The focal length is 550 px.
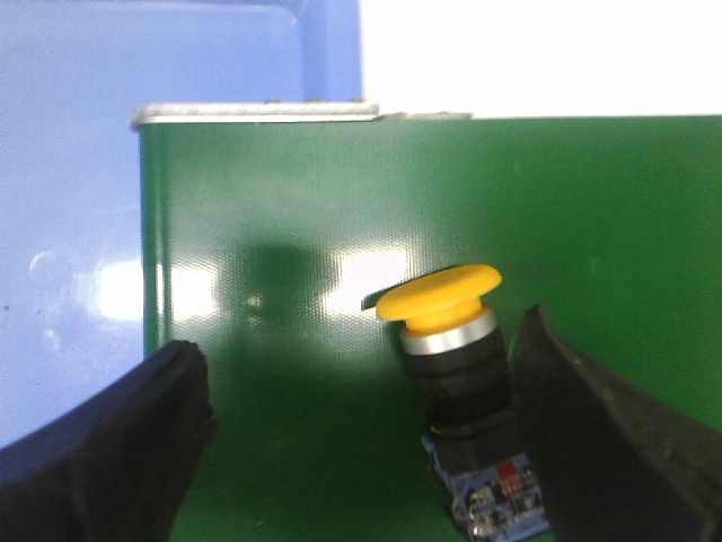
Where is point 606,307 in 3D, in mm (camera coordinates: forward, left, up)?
(195, -85, -22)

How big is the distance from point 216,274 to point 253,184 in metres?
0.032

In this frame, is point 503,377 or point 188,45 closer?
point 503,377

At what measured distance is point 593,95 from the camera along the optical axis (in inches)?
10.50

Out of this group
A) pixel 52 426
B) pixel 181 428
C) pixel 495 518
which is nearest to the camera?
pixel 52 426

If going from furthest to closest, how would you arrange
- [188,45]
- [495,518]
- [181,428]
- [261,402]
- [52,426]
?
[188,45], [261,402], [495,518], [181,428], [52,426]

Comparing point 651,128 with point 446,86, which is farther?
point 446,86

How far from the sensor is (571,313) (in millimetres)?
194

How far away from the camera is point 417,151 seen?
19.0 centimetres

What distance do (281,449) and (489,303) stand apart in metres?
0.085

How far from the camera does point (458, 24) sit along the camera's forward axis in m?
0.264

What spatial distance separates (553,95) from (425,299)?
0.494ft

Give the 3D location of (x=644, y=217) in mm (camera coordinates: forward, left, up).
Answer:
(197, -100, 10)

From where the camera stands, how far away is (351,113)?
0.187m

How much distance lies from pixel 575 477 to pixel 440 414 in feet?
0.265

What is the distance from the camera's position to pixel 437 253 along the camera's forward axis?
0.621 feet

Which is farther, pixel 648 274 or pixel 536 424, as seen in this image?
pixel 648 274

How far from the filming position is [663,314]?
0.645 feet

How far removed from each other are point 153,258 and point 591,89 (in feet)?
0.697

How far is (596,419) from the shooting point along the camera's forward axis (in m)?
0.085

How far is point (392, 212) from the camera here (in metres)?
0.188

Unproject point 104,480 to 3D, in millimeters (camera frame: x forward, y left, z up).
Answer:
(76, 35, -32)

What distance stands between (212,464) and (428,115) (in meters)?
0.136
